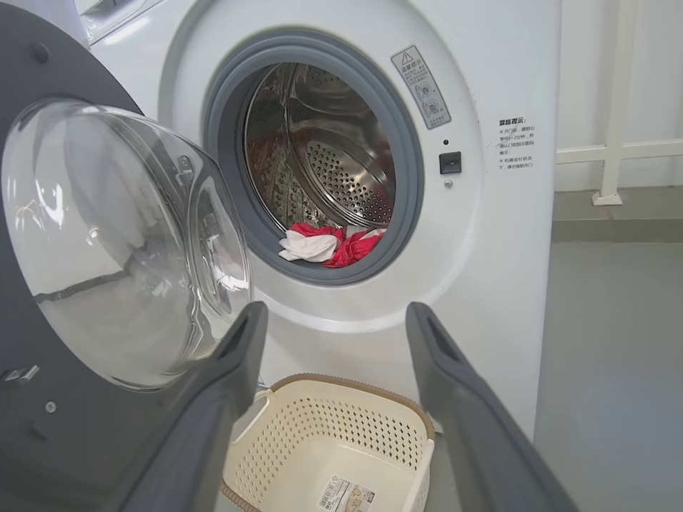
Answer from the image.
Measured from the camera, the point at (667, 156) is 32.9 in away.
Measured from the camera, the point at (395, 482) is 19.9 in away.
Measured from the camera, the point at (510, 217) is 13.4 in away.
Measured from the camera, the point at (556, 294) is 30.6 in away.
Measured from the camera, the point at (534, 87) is 11.1 in away.
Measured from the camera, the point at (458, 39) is 11.4 in away.
